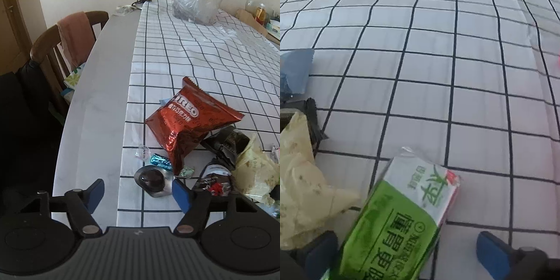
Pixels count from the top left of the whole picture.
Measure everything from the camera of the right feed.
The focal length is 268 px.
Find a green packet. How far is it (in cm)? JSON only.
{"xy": [393, 233], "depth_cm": 14.4}
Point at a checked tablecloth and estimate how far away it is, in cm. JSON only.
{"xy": [451, 72], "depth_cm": 22.3}
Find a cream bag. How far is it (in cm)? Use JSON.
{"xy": [293, 180], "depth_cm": 13.7}
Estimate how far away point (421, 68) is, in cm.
22.5
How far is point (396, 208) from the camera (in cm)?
15.0
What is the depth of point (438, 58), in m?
0.231
